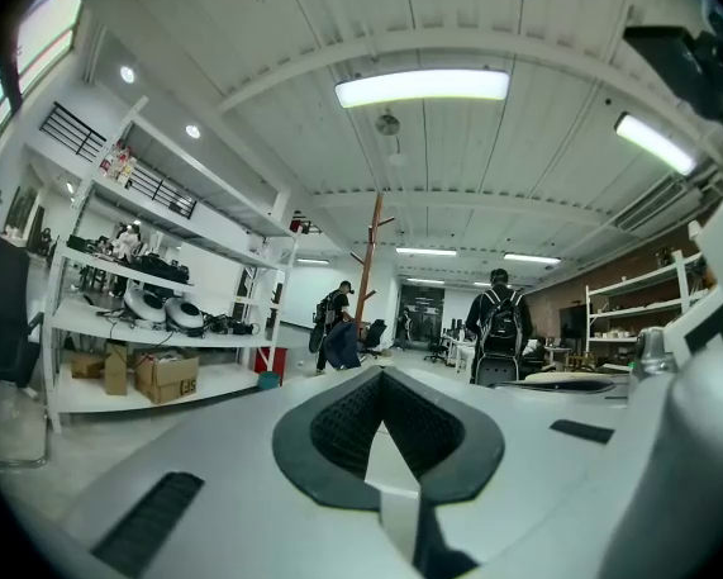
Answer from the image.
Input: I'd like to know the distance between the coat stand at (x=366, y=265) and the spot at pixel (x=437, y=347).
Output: I get 5.01 m.
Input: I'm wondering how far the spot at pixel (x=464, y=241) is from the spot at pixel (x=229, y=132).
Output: 4.22 m or so.
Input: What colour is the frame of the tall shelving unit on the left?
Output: White
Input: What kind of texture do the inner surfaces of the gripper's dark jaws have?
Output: A bumpy, grid-like texture
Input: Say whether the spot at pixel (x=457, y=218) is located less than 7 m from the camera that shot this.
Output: Yep.
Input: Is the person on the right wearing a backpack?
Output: Yes, they are
